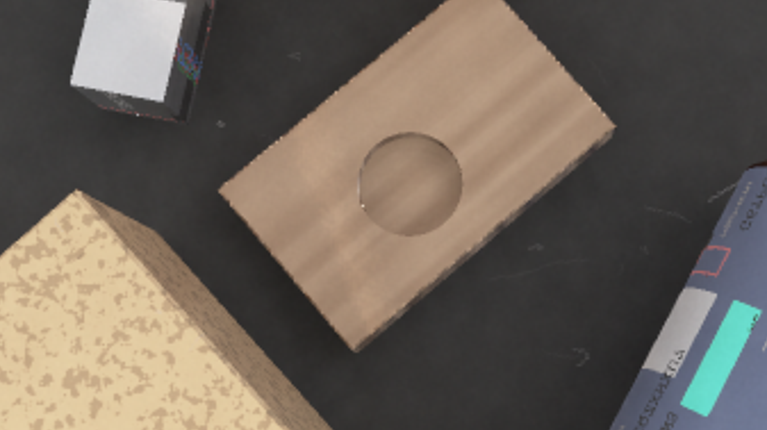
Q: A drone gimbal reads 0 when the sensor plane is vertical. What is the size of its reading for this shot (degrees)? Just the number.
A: 80
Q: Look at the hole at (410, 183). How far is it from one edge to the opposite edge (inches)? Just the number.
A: 0.9
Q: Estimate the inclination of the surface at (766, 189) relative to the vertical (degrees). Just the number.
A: 32
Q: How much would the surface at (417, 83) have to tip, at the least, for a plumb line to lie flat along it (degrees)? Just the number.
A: 90
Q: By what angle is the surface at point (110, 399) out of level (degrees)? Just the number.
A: 0
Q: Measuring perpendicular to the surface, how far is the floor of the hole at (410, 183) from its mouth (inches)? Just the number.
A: 0.2
